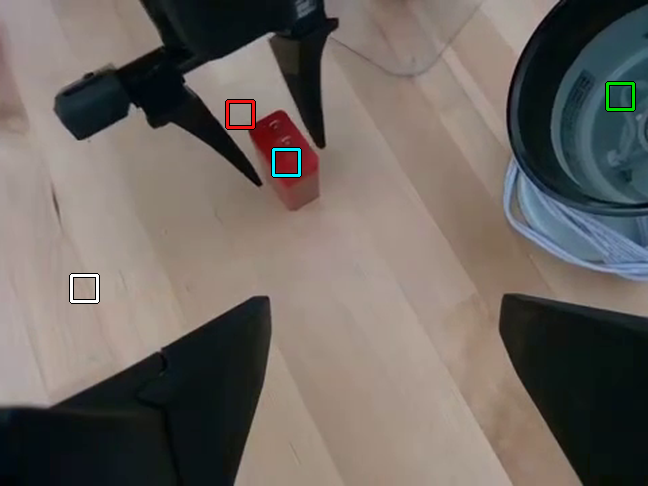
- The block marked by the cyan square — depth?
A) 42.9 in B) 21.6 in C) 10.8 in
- C
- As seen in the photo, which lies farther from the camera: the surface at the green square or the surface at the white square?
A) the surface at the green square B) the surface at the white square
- B
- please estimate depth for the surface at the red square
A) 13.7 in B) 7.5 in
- A
